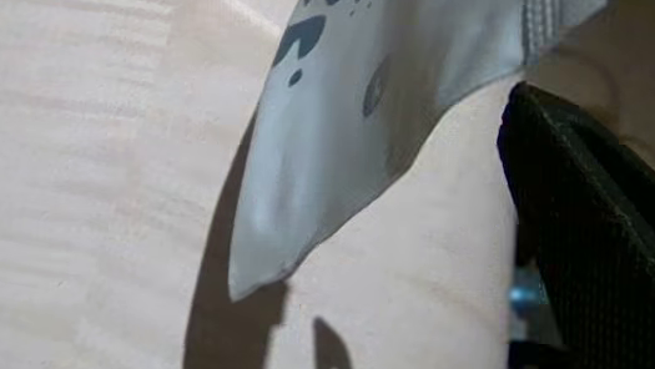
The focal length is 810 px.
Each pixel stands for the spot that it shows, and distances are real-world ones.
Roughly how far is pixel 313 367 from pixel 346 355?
0.034ft

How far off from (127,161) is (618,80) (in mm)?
1143

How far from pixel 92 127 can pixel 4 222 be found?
41 millimetres

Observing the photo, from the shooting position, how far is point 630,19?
1.336 metres

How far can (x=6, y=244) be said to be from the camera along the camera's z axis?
8.90 inches

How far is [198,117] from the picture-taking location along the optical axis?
0.853ft

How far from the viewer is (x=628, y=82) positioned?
1282 millimetres

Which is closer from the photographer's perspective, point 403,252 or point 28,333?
point 28,333

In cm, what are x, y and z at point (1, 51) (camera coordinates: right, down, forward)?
(-10.6, -4.3, 25.0)

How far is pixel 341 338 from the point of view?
0.244 metres

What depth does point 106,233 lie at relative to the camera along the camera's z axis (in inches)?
9.30

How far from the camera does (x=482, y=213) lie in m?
0.277

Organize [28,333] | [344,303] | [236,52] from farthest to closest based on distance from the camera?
[236,52] → [344,303] → [28,333]

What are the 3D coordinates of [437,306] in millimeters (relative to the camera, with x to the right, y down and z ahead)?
(31, 36, 258)

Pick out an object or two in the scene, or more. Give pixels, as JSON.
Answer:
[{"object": "bag", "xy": [427, 3]}]

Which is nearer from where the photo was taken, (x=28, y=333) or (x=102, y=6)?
(x=28, y=333)

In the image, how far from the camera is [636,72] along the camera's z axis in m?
1.296

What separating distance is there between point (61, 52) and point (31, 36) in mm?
12
